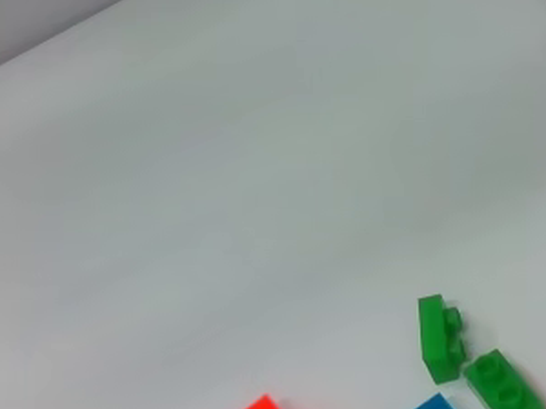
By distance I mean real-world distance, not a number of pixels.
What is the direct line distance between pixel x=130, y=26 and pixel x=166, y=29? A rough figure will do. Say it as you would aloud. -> Forty millimetres
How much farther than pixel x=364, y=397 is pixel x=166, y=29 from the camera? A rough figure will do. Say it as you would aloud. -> Two hundred ninety-eight millimetres
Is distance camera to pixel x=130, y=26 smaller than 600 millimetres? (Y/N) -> N
